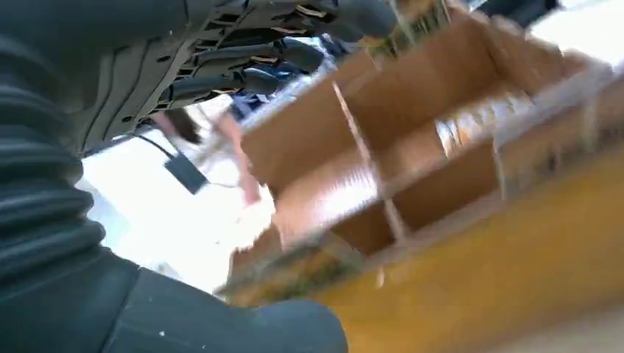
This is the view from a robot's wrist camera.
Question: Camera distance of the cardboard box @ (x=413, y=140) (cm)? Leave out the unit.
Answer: 23.1

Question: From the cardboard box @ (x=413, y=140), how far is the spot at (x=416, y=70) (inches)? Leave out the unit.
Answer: 1.9

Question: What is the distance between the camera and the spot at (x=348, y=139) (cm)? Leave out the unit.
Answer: 26.2

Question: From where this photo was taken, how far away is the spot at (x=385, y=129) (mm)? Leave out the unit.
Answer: 238

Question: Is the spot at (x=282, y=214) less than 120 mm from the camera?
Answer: No

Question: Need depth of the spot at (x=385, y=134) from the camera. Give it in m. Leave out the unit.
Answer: 0.239

